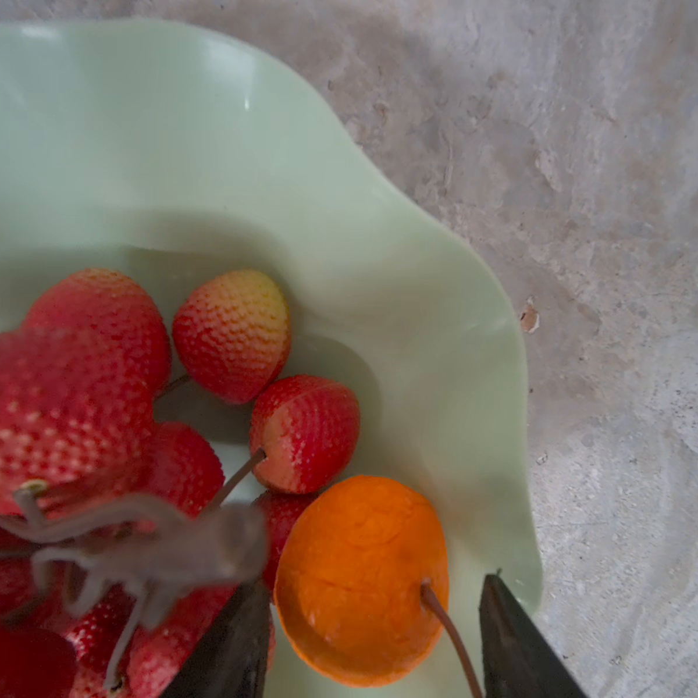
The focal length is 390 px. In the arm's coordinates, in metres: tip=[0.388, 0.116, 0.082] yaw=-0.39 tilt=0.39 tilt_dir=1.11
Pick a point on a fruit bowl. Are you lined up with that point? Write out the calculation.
Fruit bowl: at (49, 149)
Spot straight below the gripper: (376, 598)
Offset right in the image: about -0.077 m
Offset up in the image: about 0.100 m
Image right, in the arm's axes = (cos(yaw), sin(yaw)) = (cos(-0.39), sin(-0.39)) = (0.925, -0.380)
Image up, in the arm's axes = (-sin(yaw), cos(yaw)) = (0.380, 0.925)
Move = offset right * image right + offset up * image up = -0.077 * (0.925, -0.380) + 0.100 * (0.380, 0.925) = (-0.033, 0.122) m
New position = tip + move = (0.388, 0.116) + (-0.033, 0.122) = (0.355, 0.238) m
Distance to move = sqrt((-0.033)^2 + 0.122^2) = 0.126 m
Lined up (within 0.02 m)? 0.126 >= 0.02, so no
